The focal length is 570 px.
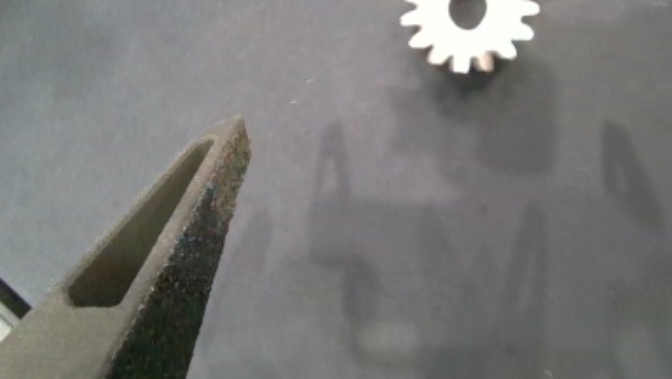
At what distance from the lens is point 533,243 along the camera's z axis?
209mm

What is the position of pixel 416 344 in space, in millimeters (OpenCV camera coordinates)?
(33, 62, 229)

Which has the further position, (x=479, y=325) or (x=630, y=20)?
(x=479, y=325)

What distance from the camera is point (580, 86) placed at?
0.19 meters

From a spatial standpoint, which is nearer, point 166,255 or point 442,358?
point 166,255

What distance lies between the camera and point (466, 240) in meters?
0.22

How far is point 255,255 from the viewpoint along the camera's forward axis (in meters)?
0.24

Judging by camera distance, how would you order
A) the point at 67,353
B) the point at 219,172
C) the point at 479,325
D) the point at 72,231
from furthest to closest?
the point at 72,231
the point at 479,325
the point at 219,172
the point at 67,353

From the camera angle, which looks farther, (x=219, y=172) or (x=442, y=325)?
(x=442, y=325)

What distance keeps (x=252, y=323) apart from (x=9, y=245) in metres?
0.12

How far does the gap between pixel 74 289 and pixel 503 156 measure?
6.19 inches

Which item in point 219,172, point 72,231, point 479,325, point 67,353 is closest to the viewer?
point 67,353

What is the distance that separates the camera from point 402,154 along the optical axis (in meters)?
0.22

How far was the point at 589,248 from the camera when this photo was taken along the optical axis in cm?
20.3

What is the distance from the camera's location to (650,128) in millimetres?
190

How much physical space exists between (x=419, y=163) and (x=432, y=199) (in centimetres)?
1.5

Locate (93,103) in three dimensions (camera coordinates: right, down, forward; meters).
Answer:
(-0.099, -0.036, 0.248)

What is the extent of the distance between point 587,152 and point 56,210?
222 mm

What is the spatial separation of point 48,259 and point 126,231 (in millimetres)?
195

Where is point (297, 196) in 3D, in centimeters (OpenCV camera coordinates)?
(-1.4, 0.3, 23.1)

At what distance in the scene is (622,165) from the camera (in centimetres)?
19.5

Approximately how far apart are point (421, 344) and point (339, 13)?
0.13 metres

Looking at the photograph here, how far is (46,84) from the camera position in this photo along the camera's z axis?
0.25m
